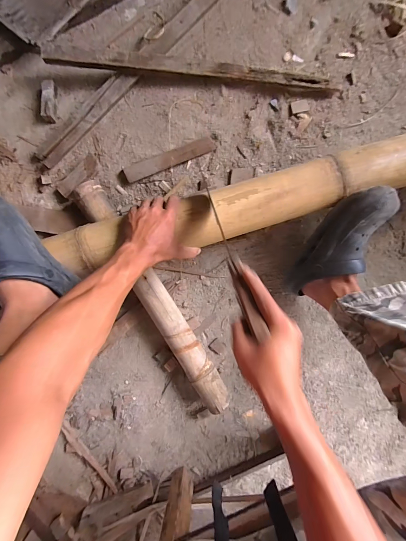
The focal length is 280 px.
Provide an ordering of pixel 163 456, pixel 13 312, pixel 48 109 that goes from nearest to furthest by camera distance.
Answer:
pixel 13 312 < pixel 48 109 < pixel 163 456

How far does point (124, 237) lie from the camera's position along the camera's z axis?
46.0 cm

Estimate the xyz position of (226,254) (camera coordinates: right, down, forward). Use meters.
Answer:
(0.054, -0.038, 0.651)

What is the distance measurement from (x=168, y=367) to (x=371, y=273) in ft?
1.746

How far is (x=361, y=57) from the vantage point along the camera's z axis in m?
0.639

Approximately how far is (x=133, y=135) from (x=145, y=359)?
0.510m

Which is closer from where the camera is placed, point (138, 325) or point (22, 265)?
point (22, 265)

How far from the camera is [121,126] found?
2.004 feet

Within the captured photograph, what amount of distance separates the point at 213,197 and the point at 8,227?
0.329 m

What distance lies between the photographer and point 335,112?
0.641 meters

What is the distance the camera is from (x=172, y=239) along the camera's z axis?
1.546 feet

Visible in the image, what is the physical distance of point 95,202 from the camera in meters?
0.571

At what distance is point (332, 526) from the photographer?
25.6 centimetres

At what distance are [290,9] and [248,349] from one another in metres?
0.738

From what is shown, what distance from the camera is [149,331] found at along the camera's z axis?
64.0cm

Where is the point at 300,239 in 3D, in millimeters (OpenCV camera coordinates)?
(232, -75, 658)

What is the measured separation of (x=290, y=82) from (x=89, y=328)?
653mm

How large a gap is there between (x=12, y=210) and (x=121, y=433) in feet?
1.763

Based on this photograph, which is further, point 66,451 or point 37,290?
point 66,451

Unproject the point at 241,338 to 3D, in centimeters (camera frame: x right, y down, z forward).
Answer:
(4.3, 7.7, 31.3)

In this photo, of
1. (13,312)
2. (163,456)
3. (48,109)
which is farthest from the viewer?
(163,456)

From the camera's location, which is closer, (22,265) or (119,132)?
(22,265)

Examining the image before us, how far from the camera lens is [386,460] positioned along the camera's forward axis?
0.660m
